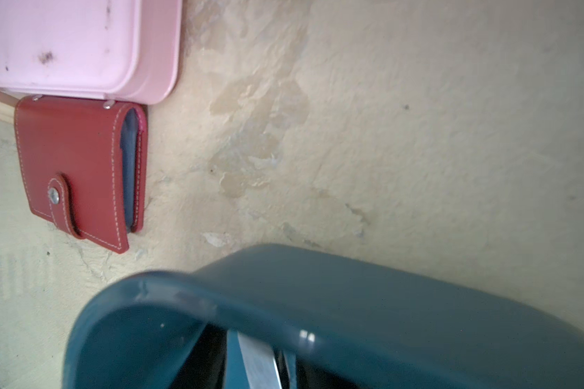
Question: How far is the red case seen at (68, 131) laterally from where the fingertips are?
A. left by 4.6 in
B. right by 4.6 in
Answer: A

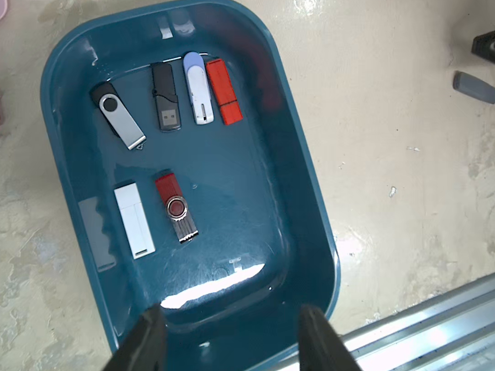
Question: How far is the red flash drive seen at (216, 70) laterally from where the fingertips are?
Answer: Left by 0.7 in.

